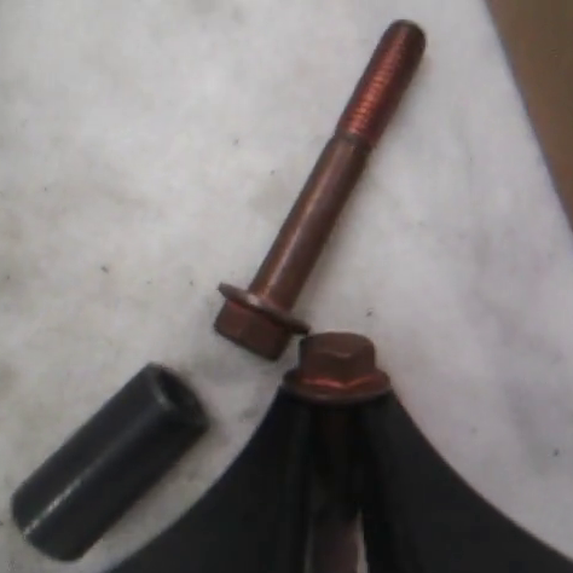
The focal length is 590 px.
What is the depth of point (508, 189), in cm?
13.3
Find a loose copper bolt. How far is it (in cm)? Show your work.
Position in the image: (312, 216)
Opposite edges: (240, 344), (406, 87)
Size in pixels = √((406 − 240)² + (344 − 87)²) = 306 px
True size ≈ 6.4 cm
Depth = focal length × true size / size in pixels = 590 × 6.4 / 306 = 12.3 cm
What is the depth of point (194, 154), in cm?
12.6
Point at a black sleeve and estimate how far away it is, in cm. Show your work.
Position in the image: (111, 461)
Opposite edges: (76, 430), (140, 496)
Size in pixels = √((140 − 76)² + (496 − 430)²) = 92 px
True size ≈ 1.8 cm
Depth = focal length × true size / size in pixels = 590 × 1.8 / 92 = 11.5 cm
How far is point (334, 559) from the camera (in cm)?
11.1
